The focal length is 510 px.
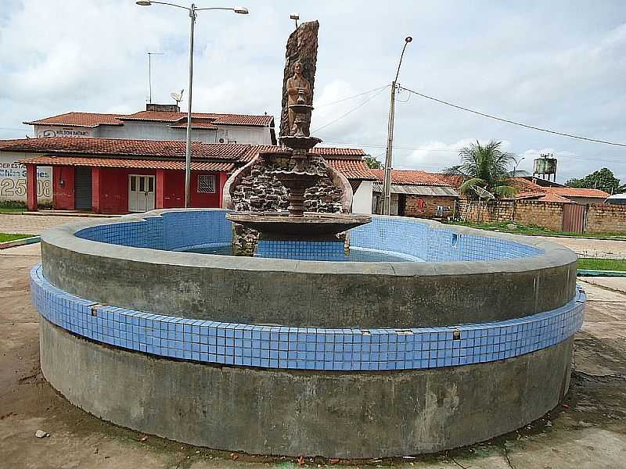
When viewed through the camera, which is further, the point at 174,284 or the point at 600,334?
the point at 600,334

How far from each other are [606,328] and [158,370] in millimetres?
6175

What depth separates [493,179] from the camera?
120 ft

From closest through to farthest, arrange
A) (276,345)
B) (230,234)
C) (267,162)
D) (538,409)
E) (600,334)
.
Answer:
(276,345) < (538,409) < (600,334) < (230,234) < (267,162)

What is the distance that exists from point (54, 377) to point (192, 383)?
5.17ft

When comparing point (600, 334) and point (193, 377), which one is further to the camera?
point (600, 334)

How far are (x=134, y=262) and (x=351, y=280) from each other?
152 centimetres

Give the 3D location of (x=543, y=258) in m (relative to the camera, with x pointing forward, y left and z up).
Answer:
(4.15, -1.86, -0.19)

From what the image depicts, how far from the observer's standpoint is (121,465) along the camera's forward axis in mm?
3156

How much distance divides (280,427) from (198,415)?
56 centimetres

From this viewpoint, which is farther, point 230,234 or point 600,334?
point 230,234

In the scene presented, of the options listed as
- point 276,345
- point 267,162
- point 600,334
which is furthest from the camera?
point 267,162

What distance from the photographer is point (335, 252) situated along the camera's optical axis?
7973mm

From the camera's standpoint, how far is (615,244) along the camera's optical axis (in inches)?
890

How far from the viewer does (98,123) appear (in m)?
33.5

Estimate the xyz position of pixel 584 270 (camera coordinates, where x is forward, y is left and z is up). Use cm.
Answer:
(1238, -656, -86)

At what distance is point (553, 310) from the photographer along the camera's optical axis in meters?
3.95

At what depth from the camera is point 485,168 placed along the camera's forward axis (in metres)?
36.4

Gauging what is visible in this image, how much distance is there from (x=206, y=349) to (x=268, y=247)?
15.0 ft

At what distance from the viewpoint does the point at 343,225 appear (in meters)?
6.98

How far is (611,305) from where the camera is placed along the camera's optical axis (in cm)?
855

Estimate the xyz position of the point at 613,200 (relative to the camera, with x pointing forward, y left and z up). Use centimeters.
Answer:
(4250, -2491, 282)

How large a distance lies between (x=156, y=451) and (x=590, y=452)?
294cm
